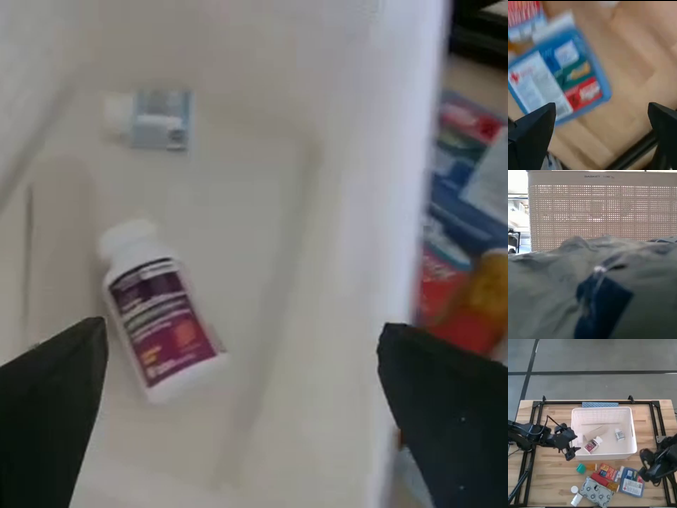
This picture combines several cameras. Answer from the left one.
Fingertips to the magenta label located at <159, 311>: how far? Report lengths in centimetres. About 20.0 cm
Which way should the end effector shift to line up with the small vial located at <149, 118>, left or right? Left
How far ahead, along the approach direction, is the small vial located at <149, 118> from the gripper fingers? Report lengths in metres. About 0.355 m
